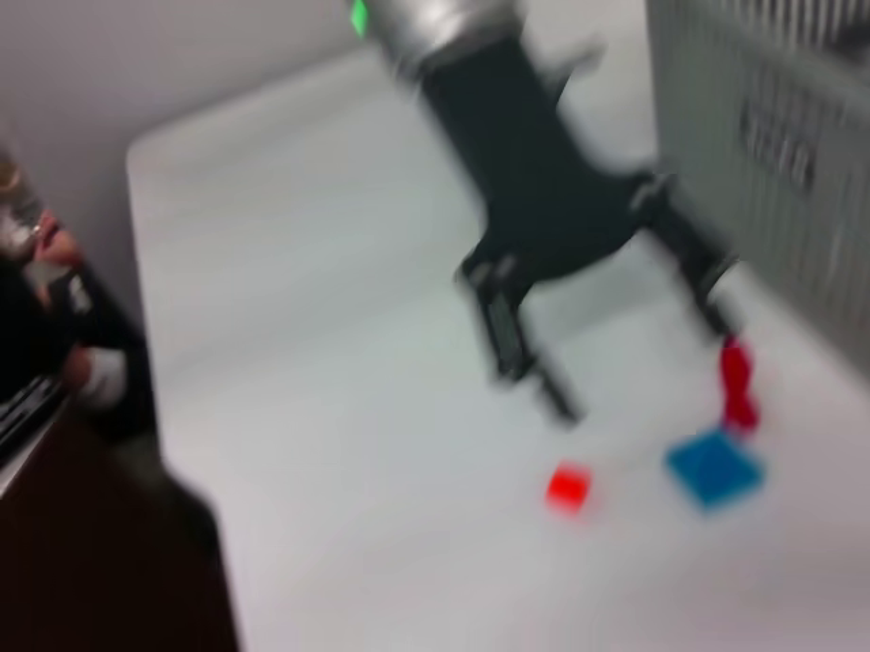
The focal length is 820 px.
The estimated distance from the small red block @ [570, 484] to the blue block @ [714, 469] is 6.5 cm.
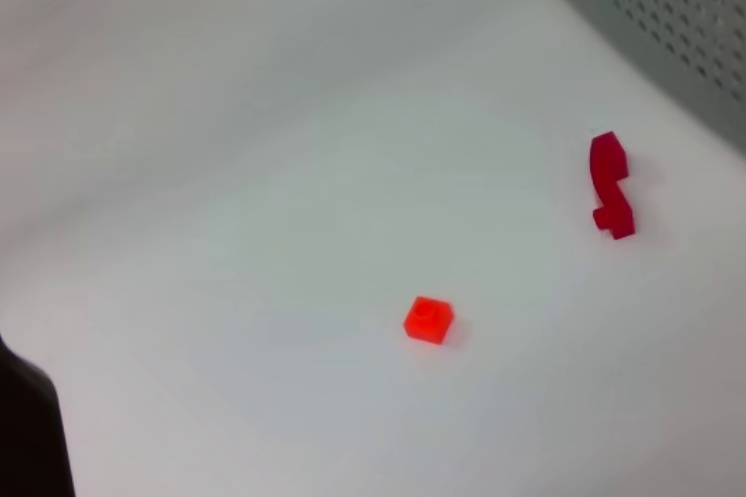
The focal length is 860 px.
The estimated distance from the cube @ [429, 318] to the curved block @ [607, 186] is 9.5 cm.
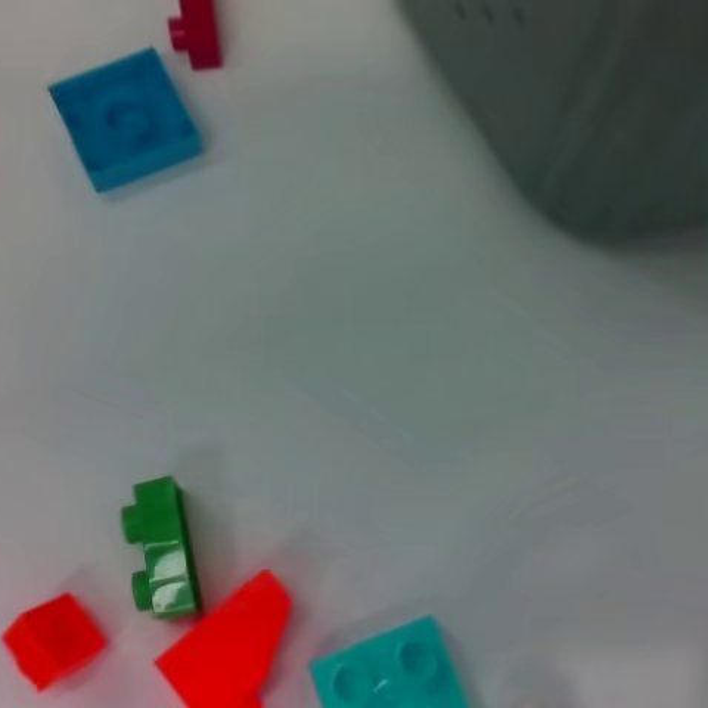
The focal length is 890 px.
The estimated distance from the teal block @ [388, 676] to the red wedge @ [226, 649] is 3.7 cm.
